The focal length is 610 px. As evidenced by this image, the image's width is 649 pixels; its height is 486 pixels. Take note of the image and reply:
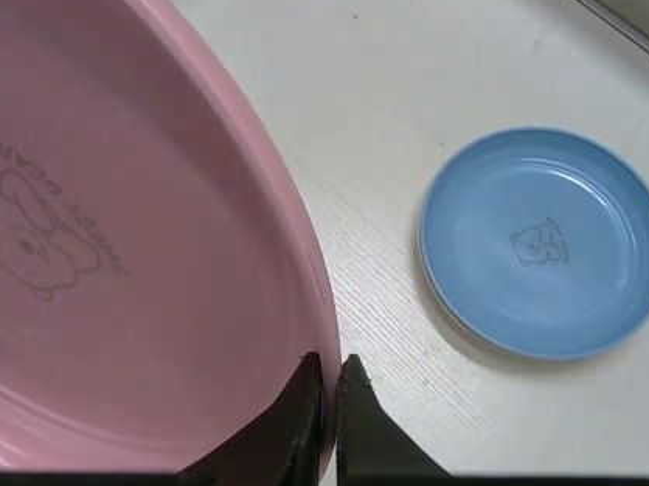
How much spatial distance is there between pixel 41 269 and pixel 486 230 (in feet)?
1.27

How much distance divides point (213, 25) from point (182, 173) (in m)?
0.48

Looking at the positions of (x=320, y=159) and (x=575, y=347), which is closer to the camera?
(x=575, y=347)

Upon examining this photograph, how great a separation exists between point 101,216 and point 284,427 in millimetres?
91

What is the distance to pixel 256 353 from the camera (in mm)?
163

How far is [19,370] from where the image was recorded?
0.21m

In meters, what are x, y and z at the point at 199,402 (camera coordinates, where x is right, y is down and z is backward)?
(-0.038, 0.049, -0.183)

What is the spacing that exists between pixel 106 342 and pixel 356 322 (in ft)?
1.02

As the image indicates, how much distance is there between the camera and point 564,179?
516 millimetres

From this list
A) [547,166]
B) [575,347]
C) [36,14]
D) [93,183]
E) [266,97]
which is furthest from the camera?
[266,97]

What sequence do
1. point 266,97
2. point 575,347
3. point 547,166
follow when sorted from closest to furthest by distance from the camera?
point 575,347
point 547,166
point 266,97

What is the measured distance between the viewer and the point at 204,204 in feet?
0.48

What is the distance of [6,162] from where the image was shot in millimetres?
164

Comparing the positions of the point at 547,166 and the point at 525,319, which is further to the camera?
the point at 547,166

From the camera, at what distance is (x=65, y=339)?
0.634 feet

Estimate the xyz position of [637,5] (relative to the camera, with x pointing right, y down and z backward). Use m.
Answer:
(0.297, -0.225, -0.579)

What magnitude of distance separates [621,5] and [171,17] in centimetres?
60.0

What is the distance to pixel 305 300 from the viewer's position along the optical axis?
12.9cm

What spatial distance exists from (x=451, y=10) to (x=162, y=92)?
52.2cm

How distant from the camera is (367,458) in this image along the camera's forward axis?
0.267ft

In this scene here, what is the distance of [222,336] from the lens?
0.544 feet

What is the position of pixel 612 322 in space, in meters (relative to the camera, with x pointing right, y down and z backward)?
(0.228, 0.062, -0.463)
